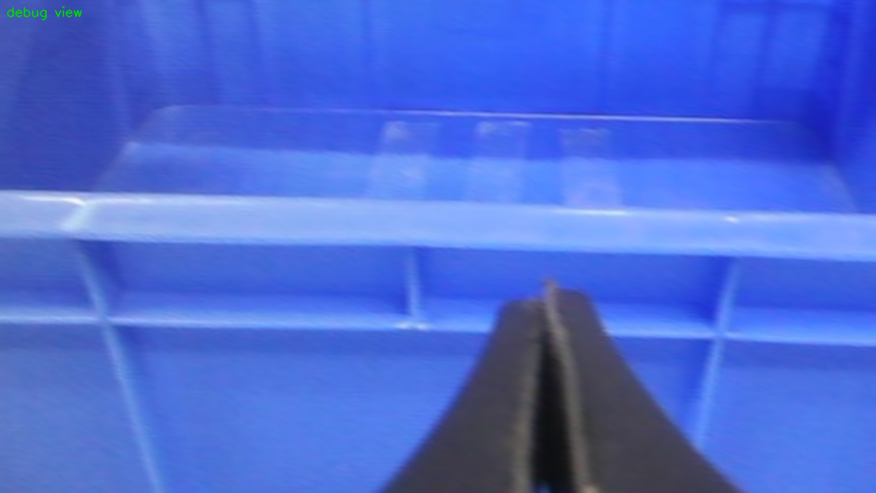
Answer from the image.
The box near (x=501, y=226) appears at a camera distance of 167 millimetres.
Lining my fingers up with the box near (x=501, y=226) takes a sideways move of 8 millimetres left.
